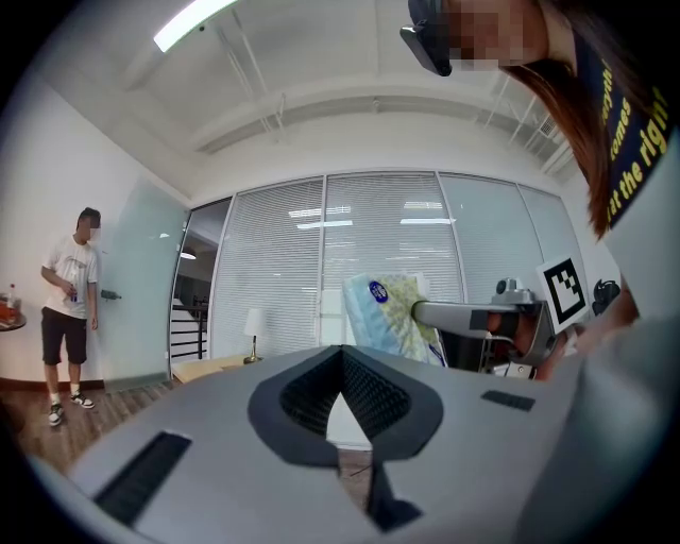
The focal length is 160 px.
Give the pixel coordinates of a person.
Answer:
(69, 308)

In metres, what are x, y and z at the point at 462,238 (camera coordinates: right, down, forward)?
(0.989, -0.253, 1.100)

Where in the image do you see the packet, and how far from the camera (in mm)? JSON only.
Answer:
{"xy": [389, 315], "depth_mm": 147}

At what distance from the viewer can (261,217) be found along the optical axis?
144.7cm

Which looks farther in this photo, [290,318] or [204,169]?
[204,169]

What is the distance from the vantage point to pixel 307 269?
1.256 m

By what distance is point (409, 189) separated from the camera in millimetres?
1266

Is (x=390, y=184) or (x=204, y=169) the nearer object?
(x=390, y=184)

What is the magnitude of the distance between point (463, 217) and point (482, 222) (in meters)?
0.200

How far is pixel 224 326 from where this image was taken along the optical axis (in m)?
1.261

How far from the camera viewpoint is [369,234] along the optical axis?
4.054 feet

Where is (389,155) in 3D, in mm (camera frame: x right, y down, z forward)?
(489, -1136, 1361)

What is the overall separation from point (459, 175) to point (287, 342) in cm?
216.4

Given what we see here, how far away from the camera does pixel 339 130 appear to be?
1546 millimetres

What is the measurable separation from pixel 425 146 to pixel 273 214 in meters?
1.737

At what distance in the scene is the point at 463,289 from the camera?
1013 millimetres

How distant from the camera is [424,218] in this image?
1192mm

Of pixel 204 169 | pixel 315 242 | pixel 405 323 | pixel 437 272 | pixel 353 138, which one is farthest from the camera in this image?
pixel 204 169

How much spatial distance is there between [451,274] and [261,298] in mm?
1518
